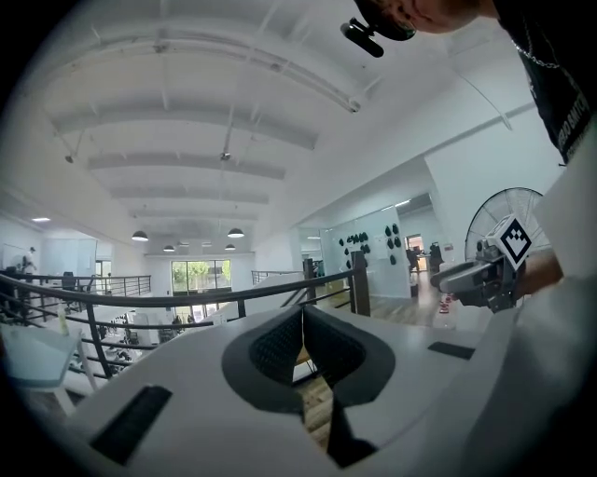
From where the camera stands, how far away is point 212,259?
5.63m

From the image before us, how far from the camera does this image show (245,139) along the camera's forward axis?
236.7cm

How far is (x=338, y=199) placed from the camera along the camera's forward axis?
7.483ft

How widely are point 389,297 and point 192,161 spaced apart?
5831mm

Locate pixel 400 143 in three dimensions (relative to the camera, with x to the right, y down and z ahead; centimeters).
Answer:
(119.4, -112.0, 126.4)

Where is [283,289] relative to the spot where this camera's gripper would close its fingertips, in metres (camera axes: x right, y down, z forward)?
(-0.160, 0.432, 1.158)

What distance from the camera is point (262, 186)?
4.26 metres

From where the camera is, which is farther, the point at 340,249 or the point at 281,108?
the point at 340,249

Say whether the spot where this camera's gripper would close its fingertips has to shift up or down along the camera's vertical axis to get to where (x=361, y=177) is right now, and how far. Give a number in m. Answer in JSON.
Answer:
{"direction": "up", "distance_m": 0.899}

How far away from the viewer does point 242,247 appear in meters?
6.29

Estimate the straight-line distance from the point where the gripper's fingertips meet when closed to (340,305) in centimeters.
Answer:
174.7

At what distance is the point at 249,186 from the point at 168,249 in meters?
4.67

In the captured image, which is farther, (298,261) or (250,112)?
(298,261)

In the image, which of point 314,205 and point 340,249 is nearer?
point 314,205

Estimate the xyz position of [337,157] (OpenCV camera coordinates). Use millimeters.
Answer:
(639, -1352, 2157)

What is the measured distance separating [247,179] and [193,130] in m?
1.95

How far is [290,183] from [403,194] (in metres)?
2.66

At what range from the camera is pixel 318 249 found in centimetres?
488.1

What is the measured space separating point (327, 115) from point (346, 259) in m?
3.82

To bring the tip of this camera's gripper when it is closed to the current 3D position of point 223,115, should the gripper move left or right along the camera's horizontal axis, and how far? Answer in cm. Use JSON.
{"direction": "left", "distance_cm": 124.5}

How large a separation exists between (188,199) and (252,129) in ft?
11.09

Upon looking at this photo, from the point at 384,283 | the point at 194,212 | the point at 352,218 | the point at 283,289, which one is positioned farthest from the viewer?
the point at 194,212

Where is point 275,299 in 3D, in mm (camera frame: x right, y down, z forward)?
(-438, 1148, 2459)

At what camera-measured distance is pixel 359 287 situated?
72.22 inches

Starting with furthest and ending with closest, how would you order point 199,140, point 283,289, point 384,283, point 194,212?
point 194,212, point 384,283, point 199,140, point 283,289

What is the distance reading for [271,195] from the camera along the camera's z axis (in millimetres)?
4704

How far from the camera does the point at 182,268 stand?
17.322 feet
